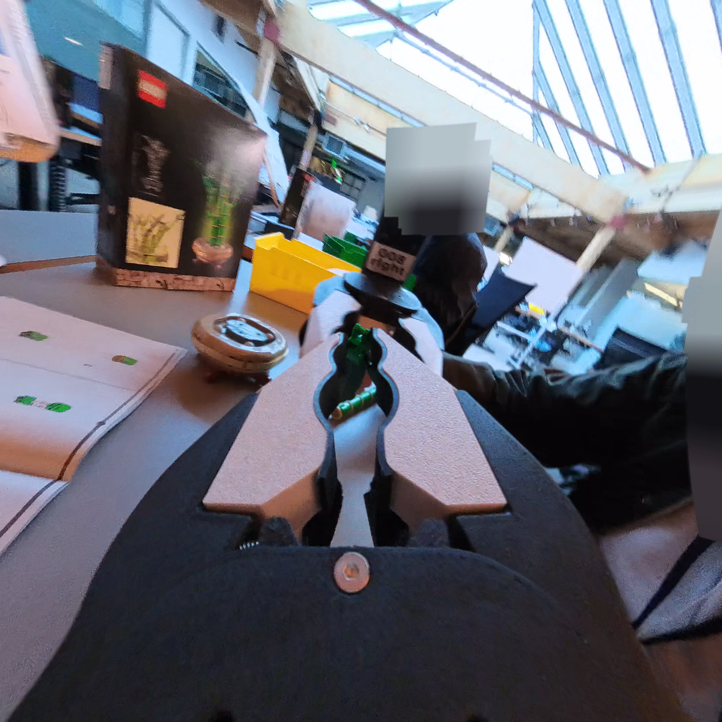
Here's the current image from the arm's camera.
Q1. Find which of pixel (226, 382) and pixel (502, 405) lies farther from the camera. Answer in a sentence.
A1. Pixel (502, 405) is further.

Q2. Need depth of pixel (199, 397) from the camera. Answer in a sentence.
A2. It's 301mm away.

Q3. Quick one: depth of pixel (155, 430)? Answer in a sentence.
A3. The depth is 249mm.

Q4. Pixel (368, 311) and pixel (524, 326): which is further from the camera? Answer in a sentence.
A4. The farther one is pixel (524, 326).

Q5. i need the depth for pixel (132, 662)
Answer in a sentence.
A5. It's about 41mm away.

Q6. In the actual world, pixel (502, 405) is how far from pixel (226, 382)? Tell me briefly.
A6. 352mm

